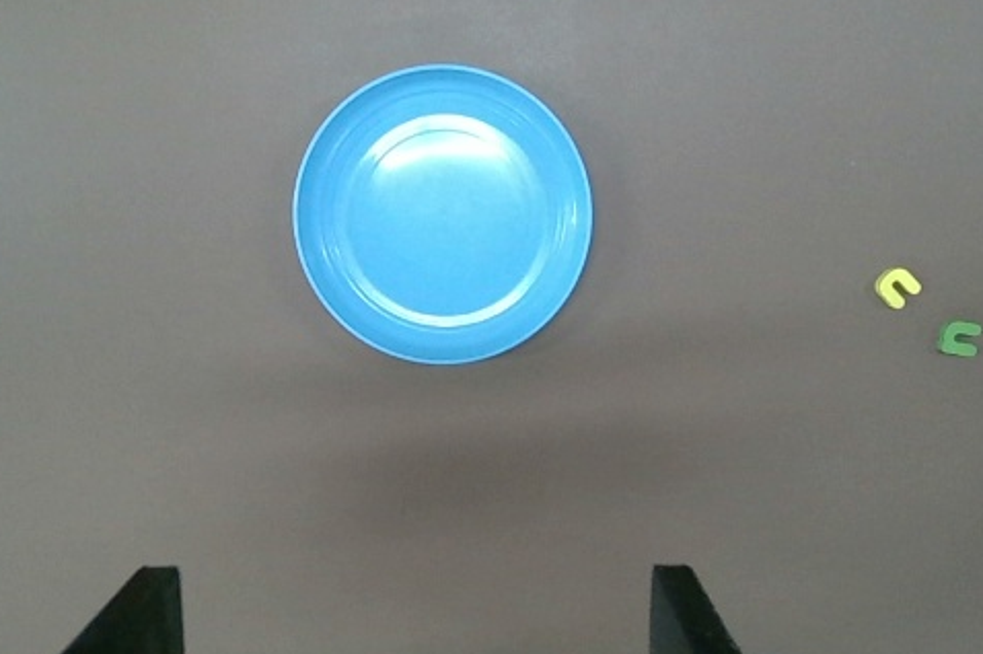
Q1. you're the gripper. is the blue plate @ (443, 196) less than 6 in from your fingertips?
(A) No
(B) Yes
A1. (A)

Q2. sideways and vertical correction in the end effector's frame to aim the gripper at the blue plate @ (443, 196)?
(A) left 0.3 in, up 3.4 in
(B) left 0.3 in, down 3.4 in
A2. (A)

